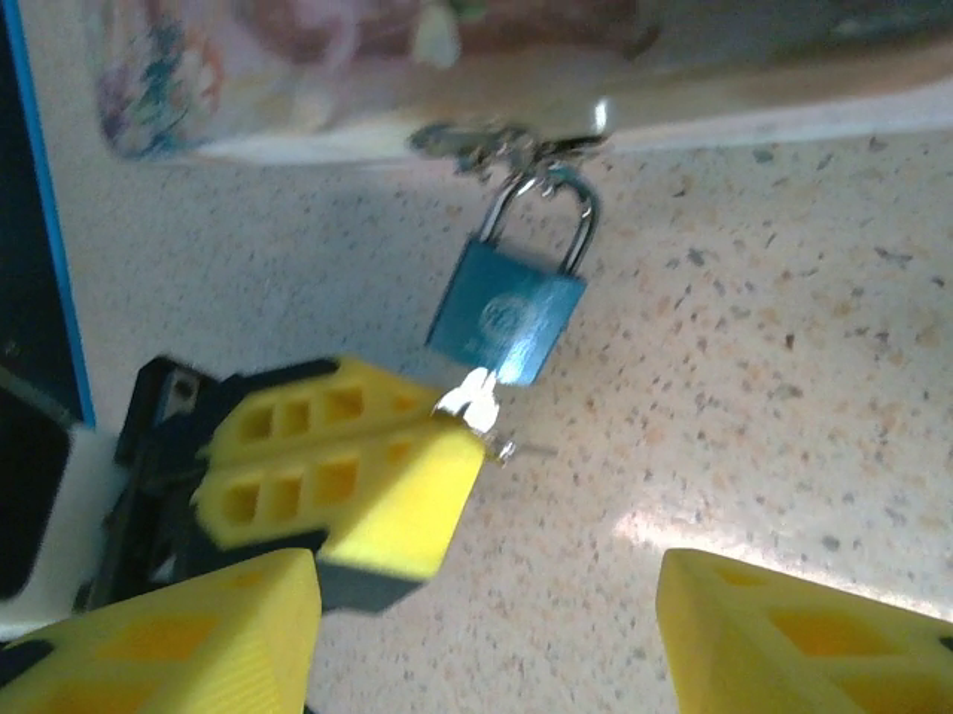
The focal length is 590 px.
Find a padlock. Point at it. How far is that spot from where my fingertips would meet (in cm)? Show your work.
Where the fingertips would meet: at (487, 579), depth: about 9.3 cm
Padlock: at (508, 305), depth: about 10.2 cm
Forward = object depth - fingertip depth = 10.2 - 9.3 = 0.9 cm
Right of the fingertips: about 0.4 cm
Down from the fingertips: about -4.5 cm
Straight-line distance = sqrt(forward^2 + right^2 + down^2) = sqrt(0.9^2 + 0.4^2 + (-4.5)^2) = 4.6 cm
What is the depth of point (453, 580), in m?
0.227
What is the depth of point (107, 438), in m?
0.158
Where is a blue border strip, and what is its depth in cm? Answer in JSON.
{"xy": [51, 226], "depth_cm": 52.0}
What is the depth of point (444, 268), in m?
0.199
